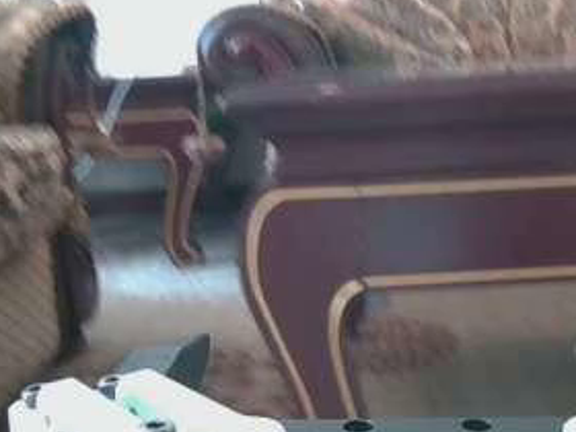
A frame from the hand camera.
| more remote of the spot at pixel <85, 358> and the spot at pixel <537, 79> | the spot at pixel <85, 358> |
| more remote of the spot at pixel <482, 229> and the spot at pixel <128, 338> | the spot at pixel <128, 338> |
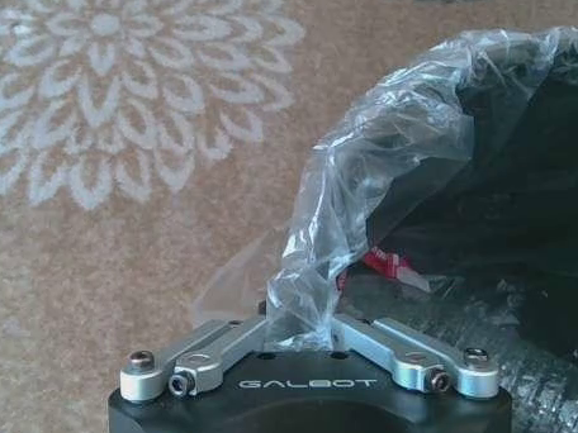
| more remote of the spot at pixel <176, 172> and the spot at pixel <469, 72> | the spot at pixel <176, 172> |
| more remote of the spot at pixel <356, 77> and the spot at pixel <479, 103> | the spot at pixel <356, 77> |
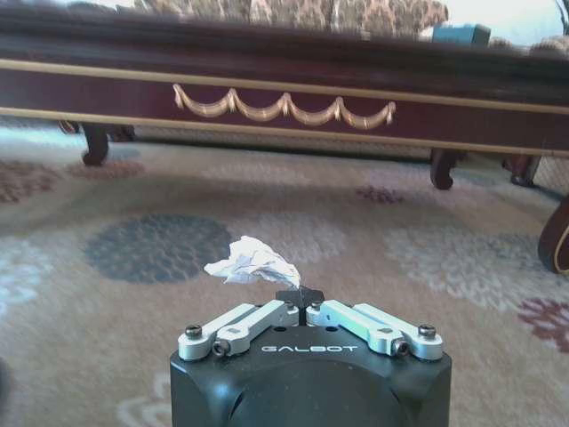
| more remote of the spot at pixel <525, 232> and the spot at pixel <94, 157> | the spot at pixel <94, 157> |
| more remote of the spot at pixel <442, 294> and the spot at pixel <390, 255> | the spot at pixel <390, 255> |
